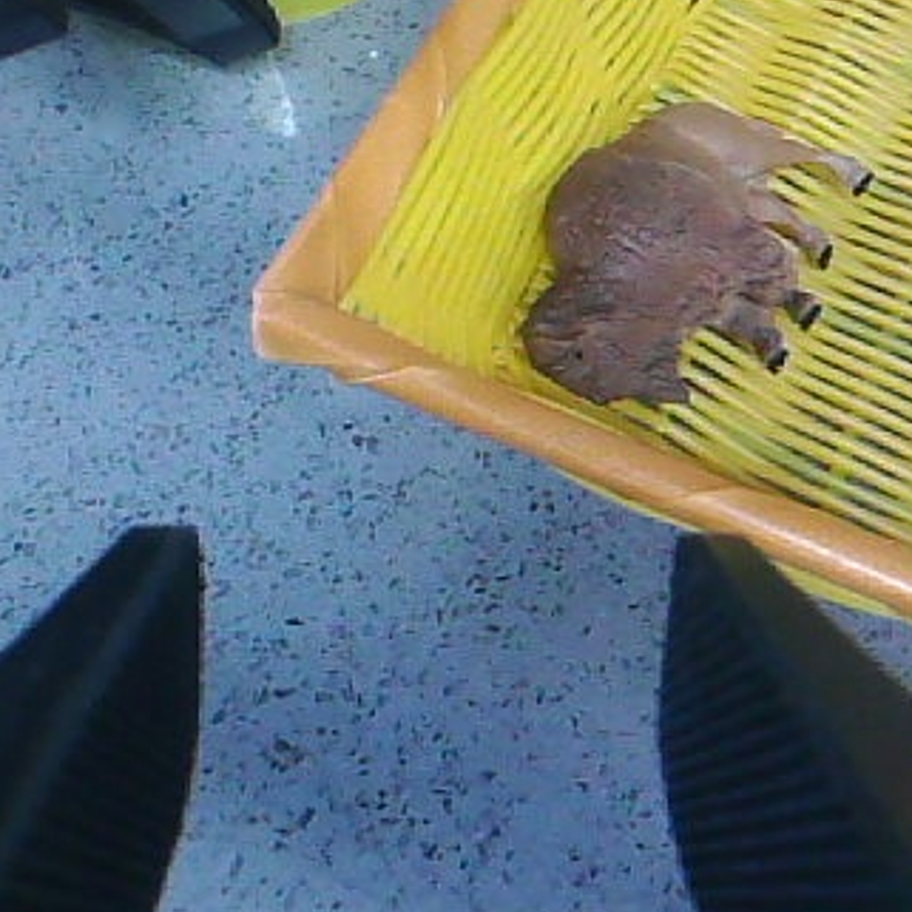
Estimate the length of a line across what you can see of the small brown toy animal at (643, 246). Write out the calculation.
Physical size ~ 6.0 cm
Opposite edges: (549, 209), (816, 314)
Size in pixels = sqrt((816 - 549)**2 + (314 - 209)**2) = 287 px
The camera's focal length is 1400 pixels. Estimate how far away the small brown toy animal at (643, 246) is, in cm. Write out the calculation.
Depth = focal length * physical size / size in pixels = 1400 * 6.0 / 287 = 29.3 cm
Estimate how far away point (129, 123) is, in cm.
36.5
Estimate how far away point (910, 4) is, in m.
0.377
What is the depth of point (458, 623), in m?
0.287
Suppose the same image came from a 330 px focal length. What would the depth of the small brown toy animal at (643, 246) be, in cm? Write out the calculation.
Depth = focal length * physical size / size in pixels = 330 * 6.0 / 287 = 6.9 cm
